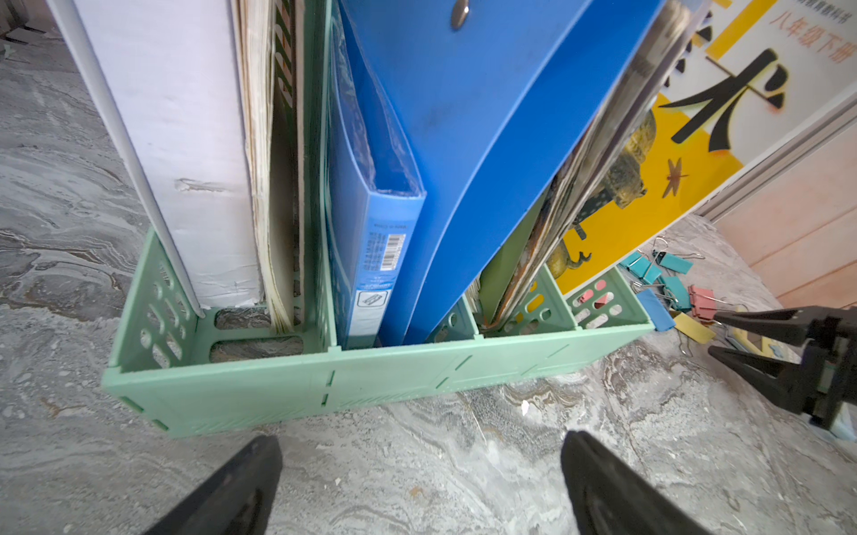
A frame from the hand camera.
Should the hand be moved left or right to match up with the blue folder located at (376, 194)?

Left.

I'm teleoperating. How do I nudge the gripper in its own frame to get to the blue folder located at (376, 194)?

Left 0.5 inches, up 2.6 inches, forward 1.2 inches.

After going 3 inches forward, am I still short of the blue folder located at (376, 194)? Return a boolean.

False

